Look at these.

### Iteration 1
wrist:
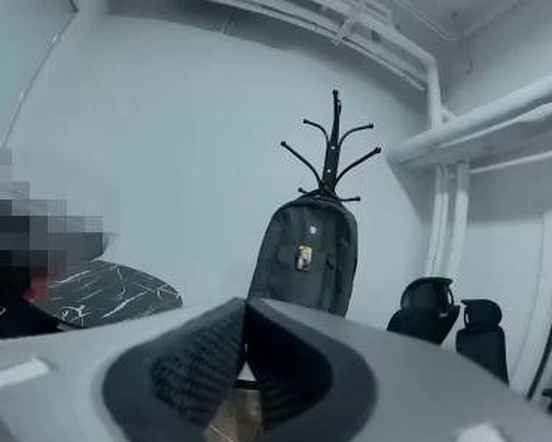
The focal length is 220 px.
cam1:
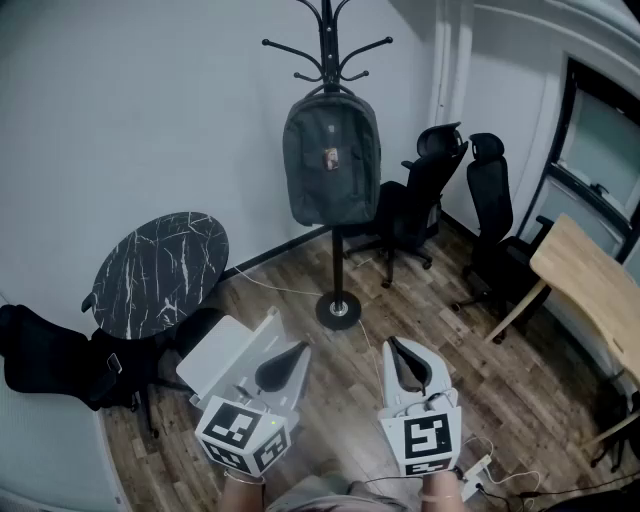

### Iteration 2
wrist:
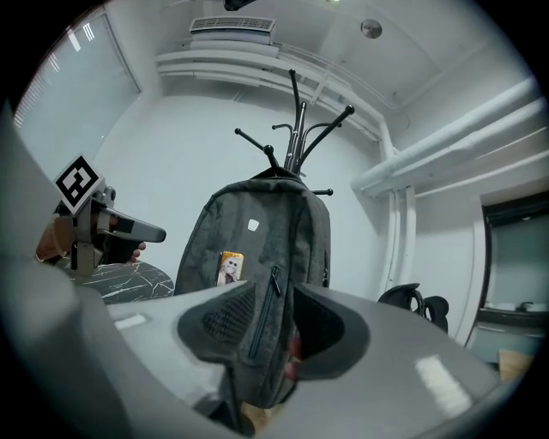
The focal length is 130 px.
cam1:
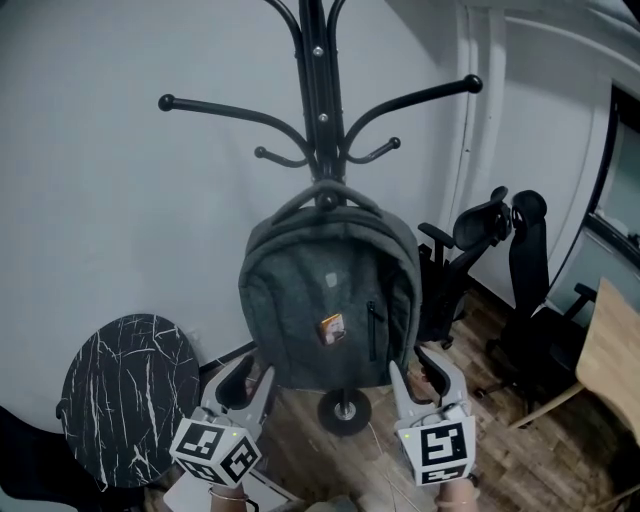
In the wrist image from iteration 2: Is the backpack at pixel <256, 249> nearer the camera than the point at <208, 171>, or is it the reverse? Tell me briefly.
The closer one is the backpack at pixel <256, 249>.
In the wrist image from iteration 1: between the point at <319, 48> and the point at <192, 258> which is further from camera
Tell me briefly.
The point at <319, 48>.
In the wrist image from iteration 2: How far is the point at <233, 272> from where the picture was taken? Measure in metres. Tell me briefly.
0.20m or so.
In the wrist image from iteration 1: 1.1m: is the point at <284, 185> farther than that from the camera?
Yes.
